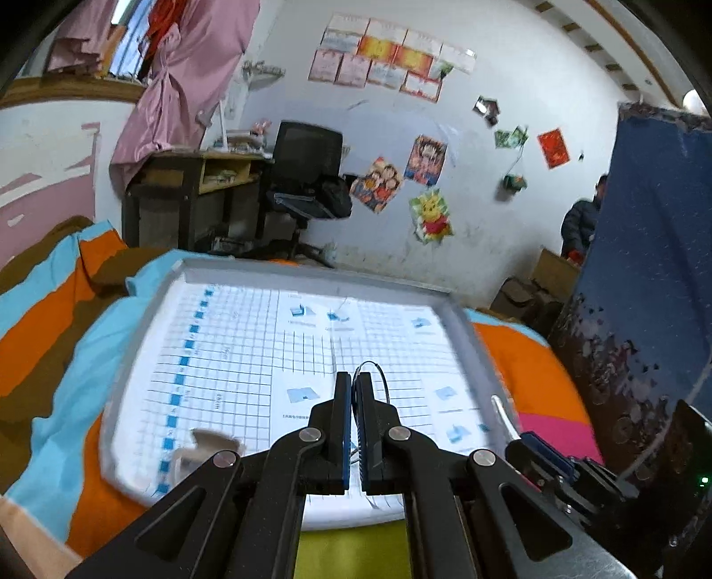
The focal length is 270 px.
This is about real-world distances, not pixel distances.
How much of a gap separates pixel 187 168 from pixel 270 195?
659 millimetres

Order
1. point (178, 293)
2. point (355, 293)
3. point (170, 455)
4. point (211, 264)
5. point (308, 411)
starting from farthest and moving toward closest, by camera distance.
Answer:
1. point (355, 293)
2. point (211, 264)
3. point (178, 293)
4. point (308, 411)
5. point (170, 455)

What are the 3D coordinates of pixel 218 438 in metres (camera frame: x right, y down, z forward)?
(-0.082, 0.078, 0.141)

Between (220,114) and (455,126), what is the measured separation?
1582 mm

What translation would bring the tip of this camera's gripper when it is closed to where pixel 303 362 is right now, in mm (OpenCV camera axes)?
(-44, 13, 118)

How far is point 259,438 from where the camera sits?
0.607 ft

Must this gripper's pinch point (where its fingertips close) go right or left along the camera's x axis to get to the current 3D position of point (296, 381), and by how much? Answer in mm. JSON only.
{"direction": "left", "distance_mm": 48}

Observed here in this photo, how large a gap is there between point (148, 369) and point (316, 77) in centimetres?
209.1

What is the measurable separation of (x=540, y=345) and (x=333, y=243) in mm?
1780

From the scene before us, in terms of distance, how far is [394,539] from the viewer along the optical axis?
166 mm

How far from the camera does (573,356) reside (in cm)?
84.3

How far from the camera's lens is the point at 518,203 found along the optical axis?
184.0 cm

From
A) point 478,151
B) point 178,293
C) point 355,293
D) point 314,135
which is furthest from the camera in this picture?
point 478,151

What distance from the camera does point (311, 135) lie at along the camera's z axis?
1.507 metres

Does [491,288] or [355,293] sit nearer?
[355,293]

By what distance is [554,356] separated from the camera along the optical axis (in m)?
0.403

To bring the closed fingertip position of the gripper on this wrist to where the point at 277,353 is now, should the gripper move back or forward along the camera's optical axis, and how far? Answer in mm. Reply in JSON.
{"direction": "forward", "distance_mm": 116}

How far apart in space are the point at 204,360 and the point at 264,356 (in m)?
0.057

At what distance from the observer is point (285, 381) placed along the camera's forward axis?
228 mm

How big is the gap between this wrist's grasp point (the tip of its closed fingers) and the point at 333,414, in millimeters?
39

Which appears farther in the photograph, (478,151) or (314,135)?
(478,151)

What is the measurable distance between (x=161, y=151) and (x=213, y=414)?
0.956 meters

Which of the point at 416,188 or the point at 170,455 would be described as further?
the point at 416,188

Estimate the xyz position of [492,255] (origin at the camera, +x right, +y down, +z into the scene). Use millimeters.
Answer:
(1184, -462, 2068)

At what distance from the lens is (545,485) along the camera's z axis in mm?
105

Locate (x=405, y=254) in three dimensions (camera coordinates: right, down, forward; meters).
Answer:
(0.417, -0.439, 2.075)

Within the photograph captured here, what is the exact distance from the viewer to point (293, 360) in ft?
0.811
